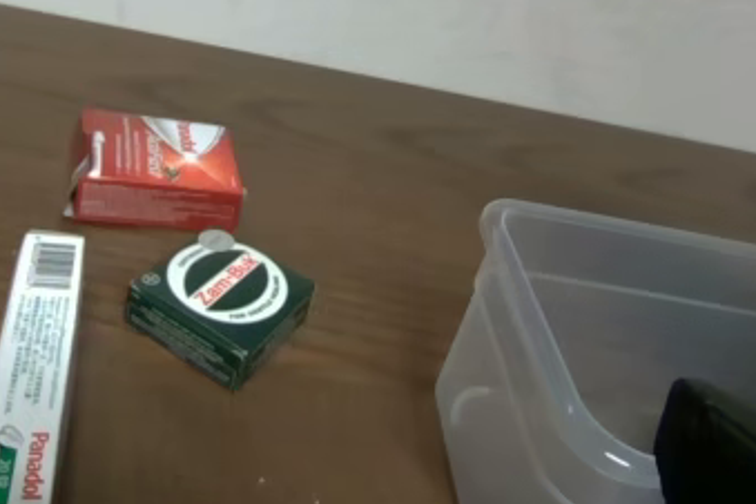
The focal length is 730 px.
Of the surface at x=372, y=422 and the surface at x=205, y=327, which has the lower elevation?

The surface at x=372, y=422.

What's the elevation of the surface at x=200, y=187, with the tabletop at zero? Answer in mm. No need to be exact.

29 mm.

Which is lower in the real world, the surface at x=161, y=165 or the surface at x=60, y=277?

The surface at x=161, y=165.

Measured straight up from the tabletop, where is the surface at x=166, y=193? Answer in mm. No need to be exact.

25 mm.

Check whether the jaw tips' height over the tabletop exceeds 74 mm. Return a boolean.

True.

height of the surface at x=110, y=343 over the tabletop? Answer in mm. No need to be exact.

0 mm.

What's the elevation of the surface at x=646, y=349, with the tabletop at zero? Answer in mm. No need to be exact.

47 mm.

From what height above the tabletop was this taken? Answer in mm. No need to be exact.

249 mm.

